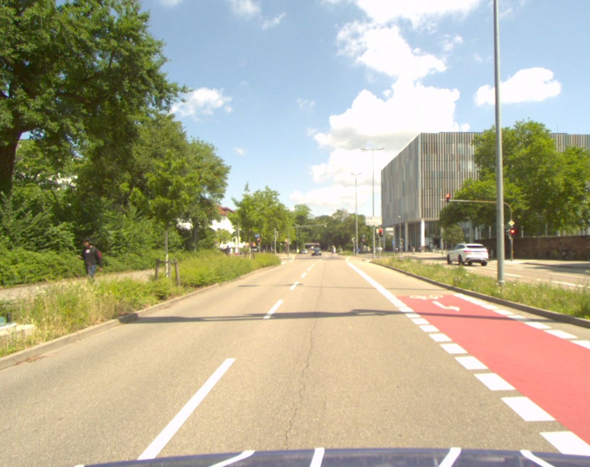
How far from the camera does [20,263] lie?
15.3 meters

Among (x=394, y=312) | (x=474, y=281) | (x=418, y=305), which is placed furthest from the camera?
(x=474, y=281)

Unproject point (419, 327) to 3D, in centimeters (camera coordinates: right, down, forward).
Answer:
(247, 184, 767)

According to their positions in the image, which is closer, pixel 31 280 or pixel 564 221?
pixel 31 280

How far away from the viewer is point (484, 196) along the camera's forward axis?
149 ft

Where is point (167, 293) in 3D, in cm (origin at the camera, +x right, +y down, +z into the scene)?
(-366, 176, 1189)

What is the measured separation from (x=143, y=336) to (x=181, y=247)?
2759 cm

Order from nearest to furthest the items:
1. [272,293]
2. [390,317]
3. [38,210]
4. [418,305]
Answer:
[390,317] < [418,305] < [272,293] < [38,210]

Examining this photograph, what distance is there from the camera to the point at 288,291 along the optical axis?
1463 centimetres

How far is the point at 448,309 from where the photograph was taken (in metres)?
9.52

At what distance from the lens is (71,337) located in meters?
7.41

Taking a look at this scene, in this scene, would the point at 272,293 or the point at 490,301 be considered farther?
the point at 272,293

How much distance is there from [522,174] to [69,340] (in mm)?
46550

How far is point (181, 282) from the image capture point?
14.3 m

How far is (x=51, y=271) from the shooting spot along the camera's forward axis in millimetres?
16369

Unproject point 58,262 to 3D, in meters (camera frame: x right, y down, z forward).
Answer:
(-9.36, 1.19, 16.68)

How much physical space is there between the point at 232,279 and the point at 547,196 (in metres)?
37.1

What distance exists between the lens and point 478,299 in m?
10.2

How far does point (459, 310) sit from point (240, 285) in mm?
10543

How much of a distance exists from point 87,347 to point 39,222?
11.8m

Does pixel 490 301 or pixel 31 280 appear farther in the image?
pixel 31 280

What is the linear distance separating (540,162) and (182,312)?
4231 centimetres

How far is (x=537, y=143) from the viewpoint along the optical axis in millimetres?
40248
